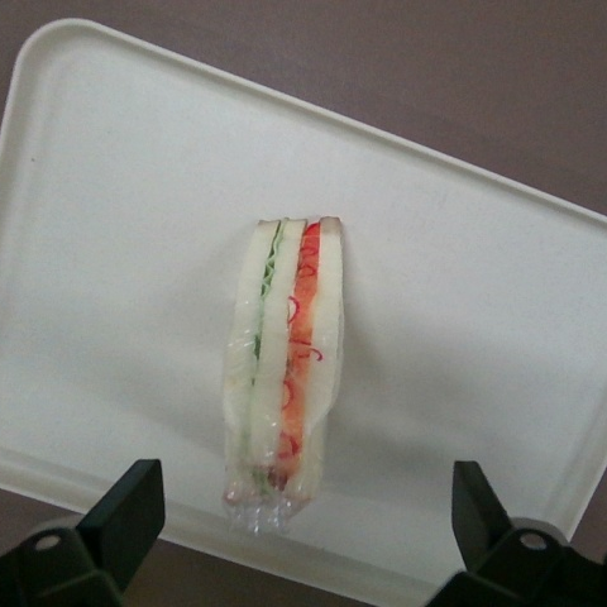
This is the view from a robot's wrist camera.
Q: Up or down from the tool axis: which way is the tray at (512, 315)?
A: Up
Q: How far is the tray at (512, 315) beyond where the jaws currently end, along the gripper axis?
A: 12.3 cm
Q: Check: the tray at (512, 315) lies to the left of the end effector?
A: No
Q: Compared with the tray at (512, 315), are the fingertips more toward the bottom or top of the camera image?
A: Bottom
